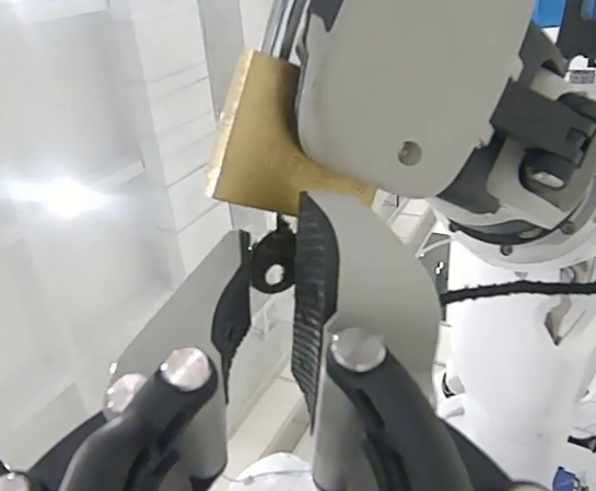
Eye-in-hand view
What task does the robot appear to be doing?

Gripping a key in a lock

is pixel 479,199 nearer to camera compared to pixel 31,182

yes

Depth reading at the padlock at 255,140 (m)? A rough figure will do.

0.1 metres

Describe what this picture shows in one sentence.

Two grey gripper fingers with dark ridged pads are open around a dark piece with a round hole, below a brass-coloured block with a metal bar, with white robot parts and a bright white room behind.

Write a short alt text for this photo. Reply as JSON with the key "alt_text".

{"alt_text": "Gripper jaws on either side of a dark piece with a round hole, beneath a brass-coloured lock"}

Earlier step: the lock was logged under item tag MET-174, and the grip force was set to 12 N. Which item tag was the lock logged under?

MET-174

